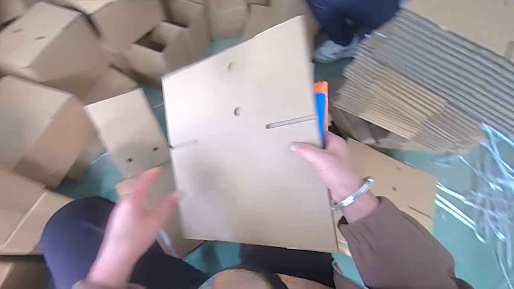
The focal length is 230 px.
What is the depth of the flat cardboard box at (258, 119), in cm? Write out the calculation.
Opposite edges: (297, 16), (330, 253)
Actual size ≈ 43.2 cm
Apparent size = √((330 − 297)² + (253 − 16)²) = 239 px
Distance = focal length × actual size / apparent size = 230 × 43.2 / 239 = 41.6 cm
